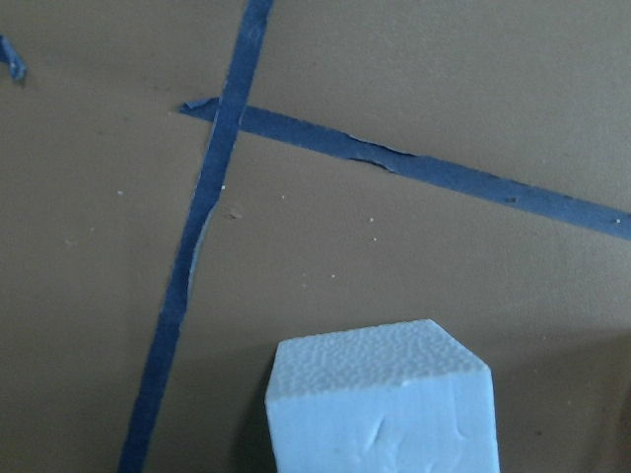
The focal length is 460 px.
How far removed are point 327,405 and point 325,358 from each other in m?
0.029

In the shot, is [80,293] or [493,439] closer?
[493,439]

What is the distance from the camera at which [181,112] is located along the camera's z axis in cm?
17.3

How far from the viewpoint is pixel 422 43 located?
17.3 centimetres

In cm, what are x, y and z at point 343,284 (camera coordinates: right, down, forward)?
(1.0, 1.9, 17.6)

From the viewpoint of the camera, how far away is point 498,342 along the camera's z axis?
6.98 inches

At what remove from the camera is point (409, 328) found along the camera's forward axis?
166 millimetres

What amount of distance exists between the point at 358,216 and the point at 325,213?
0.013 meters

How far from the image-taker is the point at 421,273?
0.577ft

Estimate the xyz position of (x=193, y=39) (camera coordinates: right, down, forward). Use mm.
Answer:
(-46, -74, 172)

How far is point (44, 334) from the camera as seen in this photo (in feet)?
0.576

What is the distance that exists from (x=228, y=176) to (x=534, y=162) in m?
0.118

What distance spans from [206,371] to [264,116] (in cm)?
10.1

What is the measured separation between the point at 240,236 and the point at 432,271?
75mm

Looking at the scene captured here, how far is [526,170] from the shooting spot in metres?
0.175

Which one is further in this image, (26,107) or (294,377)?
(26,107)

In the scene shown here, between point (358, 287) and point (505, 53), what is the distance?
0.345 feet

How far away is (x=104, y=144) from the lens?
173 mm

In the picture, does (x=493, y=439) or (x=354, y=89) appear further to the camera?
(x=354, y=89)

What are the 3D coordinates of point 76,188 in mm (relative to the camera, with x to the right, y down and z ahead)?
(-91, -18, 173)

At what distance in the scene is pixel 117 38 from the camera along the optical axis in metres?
0.171
